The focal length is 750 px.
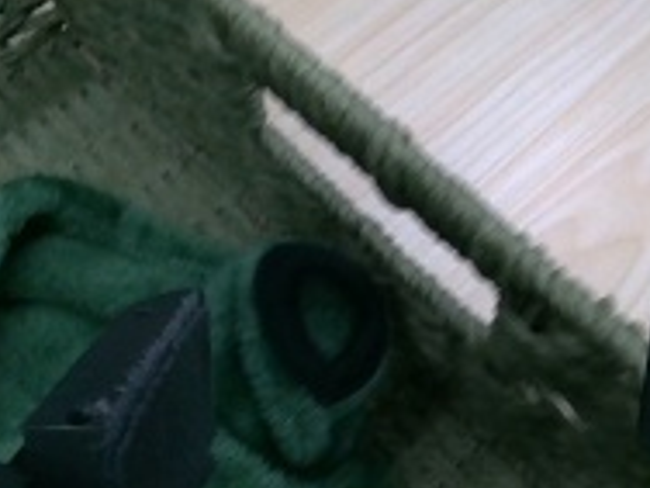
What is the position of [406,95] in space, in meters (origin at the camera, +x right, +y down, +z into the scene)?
(0.032, -0.058, 0.297)

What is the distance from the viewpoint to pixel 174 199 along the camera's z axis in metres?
0.28

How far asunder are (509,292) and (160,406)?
0.261ft

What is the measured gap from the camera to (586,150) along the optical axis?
27.8cm

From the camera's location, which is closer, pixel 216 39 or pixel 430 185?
pixel 430 185

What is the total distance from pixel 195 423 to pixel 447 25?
255 mm

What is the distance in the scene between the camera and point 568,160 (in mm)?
277

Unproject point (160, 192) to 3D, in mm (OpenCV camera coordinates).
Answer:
(-59, -18, 279)

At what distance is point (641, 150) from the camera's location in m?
0.28

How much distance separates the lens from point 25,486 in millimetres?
68

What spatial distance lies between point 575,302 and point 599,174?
15.7 cm

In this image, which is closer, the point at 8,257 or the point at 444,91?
the point at 8,257

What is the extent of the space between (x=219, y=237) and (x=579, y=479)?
143 millimetres

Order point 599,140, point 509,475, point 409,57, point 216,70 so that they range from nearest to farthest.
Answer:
point 216,70 → point 509,475 → point 599,140 → point 409,57

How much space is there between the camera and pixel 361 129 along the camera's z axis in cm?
14.9

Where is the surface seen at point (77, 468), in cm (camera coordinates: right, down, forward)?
(-2.3, 2.1, 6.9)

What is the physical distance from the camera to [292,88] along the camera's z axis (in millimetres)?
160

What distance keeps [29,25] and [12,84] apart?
2.4 cm

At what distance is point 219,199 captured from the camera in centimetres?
27.4

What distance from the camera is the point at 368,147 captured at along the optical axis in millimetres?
149

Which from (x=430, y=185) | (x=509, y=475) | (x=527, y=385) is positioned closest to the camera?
(x=430, y=185)

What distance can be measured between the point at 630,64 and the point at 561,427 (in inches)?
7.22

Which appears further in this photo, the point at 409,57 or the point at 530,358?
the point at 409,57
